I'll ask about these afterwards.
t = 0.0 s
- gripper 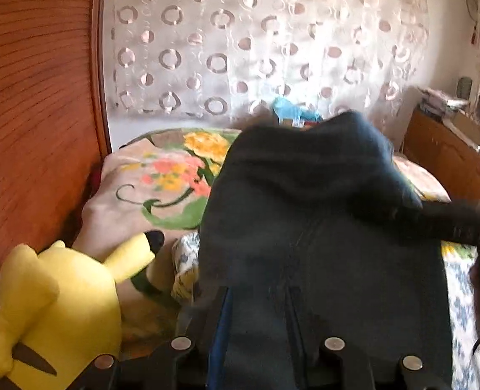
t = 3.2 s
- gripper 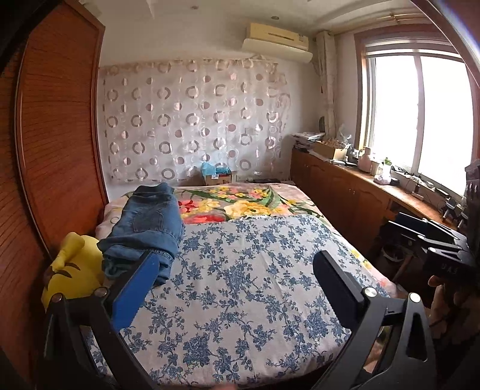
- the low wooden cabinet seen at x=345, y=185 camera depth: 152 centimeters
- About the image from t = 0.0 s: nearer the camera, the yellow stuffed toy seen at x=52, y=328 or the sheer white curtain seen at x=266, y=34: The yellow stuffed toy
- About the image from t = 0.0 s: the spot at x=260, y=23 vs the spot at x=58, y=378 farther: The spot at x=260, y=23
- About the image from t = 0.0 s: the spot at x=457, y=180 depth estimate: 130 centimeters
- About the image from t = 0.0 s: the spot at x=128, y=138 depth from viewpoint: 181 centimeters
